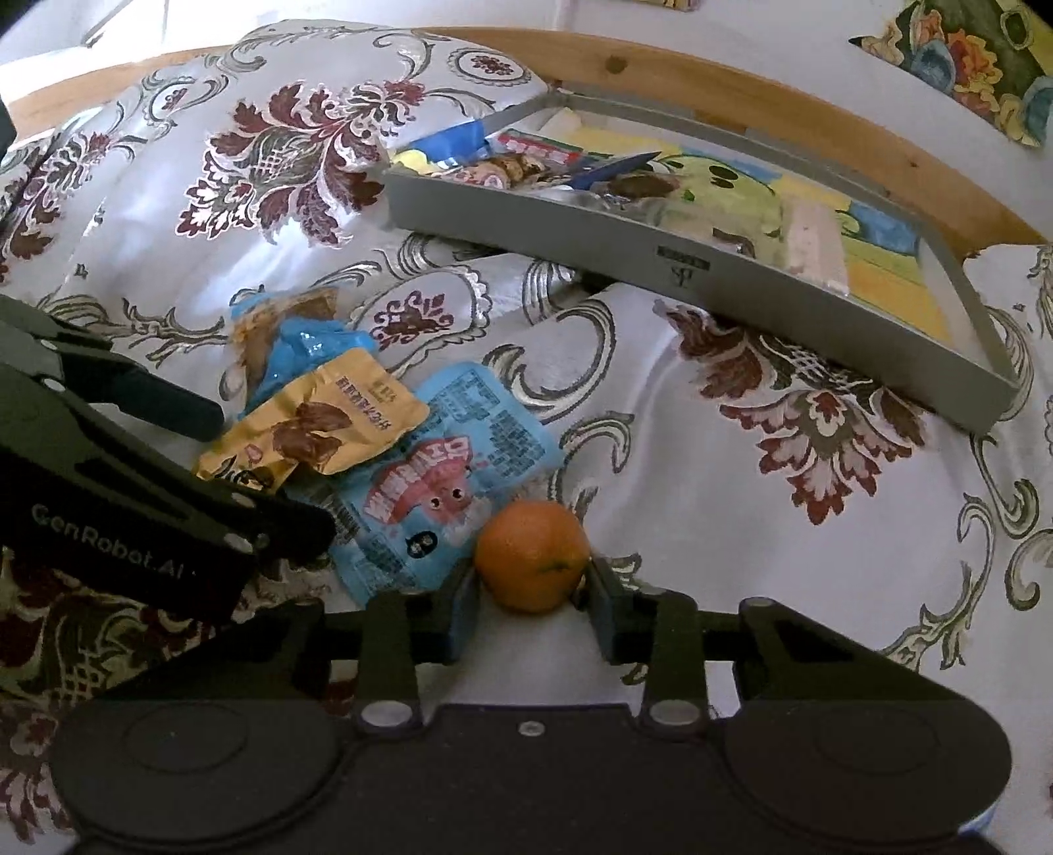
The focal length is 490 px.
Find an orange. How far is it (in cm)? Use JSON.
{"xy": [532, 553], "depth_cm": 14.4}
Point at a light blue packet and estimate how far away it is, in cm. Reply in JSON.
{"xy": [411, 512], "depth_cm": 16.2}
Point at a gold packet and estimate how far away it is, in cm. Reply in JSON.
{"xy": [341, 414], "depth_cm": 18.2}
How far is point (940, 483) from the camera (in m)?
0.159
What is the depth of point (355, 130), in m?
0.263
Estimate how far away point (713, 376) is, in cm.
19.5
